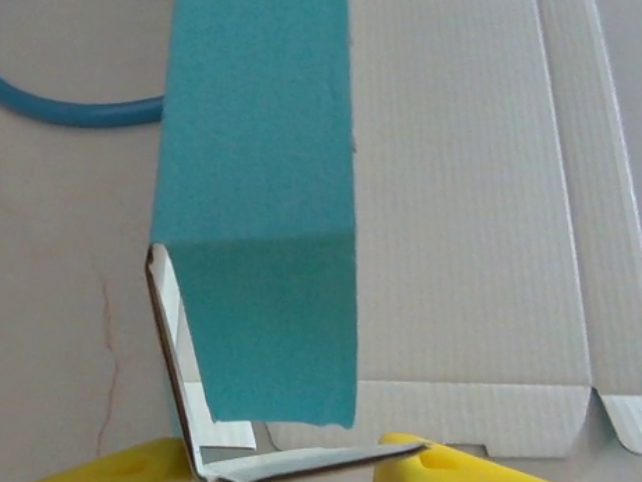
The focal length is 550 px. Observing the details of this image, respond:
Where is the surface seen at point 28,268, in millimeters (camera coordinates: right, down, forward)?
(-110, 10, 197)

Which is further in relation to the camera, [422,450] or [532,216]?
[532,216]

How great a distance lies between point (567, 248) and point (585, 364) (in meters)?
0.048

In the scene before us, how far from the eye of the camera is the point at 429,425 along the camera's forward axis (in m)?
0.196

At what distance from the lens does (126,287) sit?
200 millimetres

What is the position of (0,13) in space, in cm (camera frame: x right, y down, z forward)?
(-14.8, -10.5, 24.2)

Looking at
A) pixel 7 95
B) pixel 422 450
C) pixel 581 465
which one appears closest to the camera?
pixel 422 450

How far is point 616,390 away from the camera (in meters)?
0.212

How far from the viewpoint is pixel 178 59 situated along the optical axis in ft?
0.223

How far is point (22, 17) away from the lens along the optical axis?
24.3 centimetres

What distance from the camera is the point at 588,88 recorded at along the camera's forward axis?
0.272 metres

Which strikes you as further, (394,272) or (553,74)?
(553,74)

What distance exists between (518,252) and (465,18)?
0.124 m

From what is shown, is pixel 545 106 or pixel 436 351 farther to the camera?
pixel 545 106

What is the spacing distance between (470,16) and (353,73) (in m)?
0.072

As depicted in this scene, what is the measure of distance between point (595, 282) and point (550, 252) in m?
0.021

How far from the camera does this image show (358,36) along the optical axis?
26.6cm

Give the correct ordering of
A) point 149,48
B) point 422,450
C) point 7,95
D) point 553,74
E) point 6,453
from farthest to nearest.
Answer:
point 553,74, point 149,48, point 7,95, point 6,453, point 422,450

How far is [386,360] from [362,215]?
0.060m

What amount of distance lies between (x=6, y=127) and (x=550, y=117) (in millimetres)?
240

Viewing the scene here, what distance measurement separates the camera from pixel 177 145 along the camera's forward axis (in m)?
0.062

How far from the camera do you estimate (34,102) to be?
22.0 centimetres

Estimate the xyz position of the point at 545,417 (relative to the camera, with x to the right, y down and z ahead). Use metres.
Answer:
(0.081, 0.064, 0.204)
